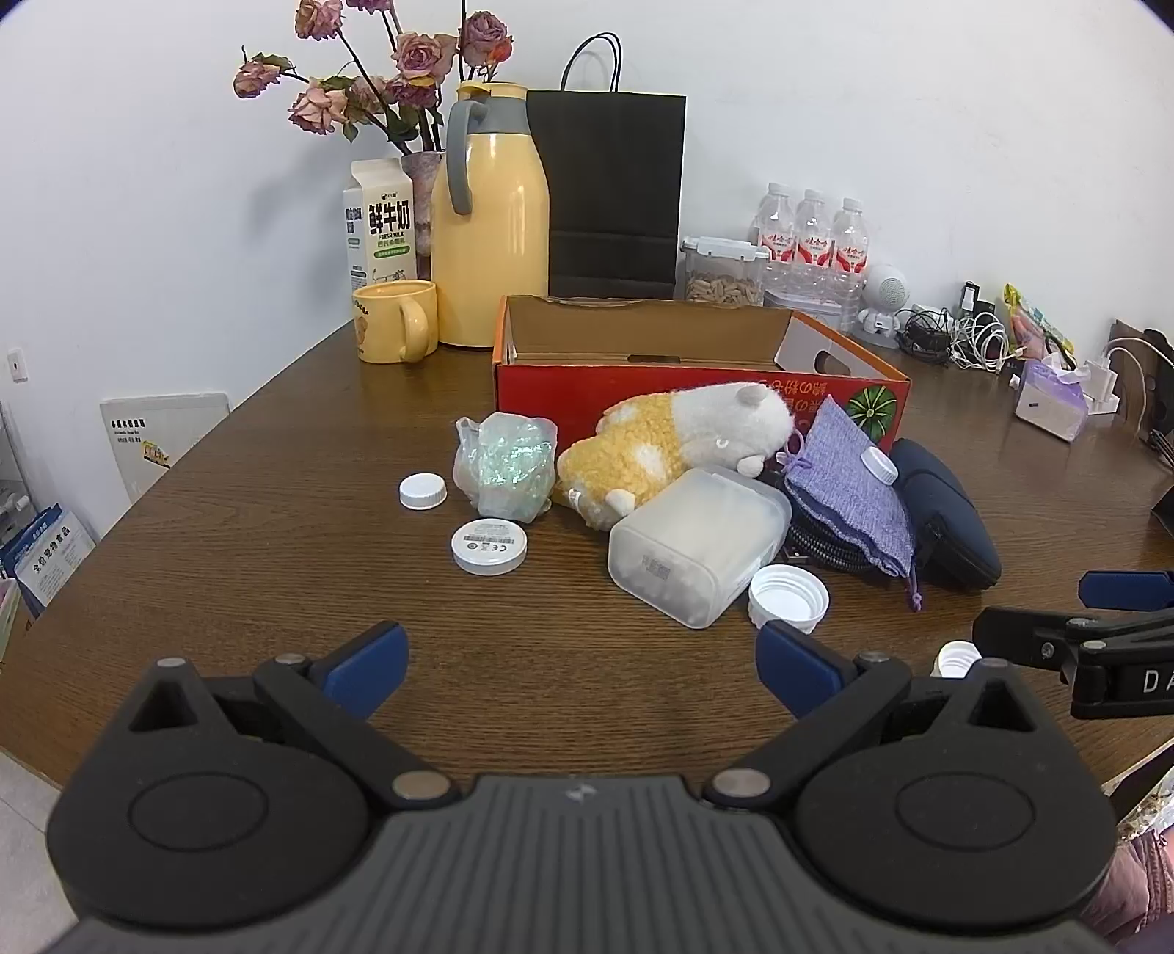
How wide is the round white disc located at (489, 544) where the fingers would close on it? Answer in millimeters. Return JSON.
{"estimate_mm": 40}
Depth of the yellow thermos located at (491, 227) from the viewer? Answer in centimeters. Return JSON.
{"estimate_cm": 53.2}
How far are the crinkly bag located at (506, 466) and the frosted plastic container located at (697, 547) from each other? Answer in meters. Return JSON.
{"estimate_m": 0.109}
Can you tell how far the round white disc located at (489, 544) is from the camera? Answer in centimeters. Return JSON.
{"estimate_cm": 28.6}
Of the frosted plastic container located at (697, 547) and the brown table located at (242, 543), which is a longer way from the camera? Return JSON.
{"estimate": "brown table"}
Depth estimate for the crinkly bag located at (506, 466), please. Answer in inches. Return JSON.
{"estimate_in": 11.4}
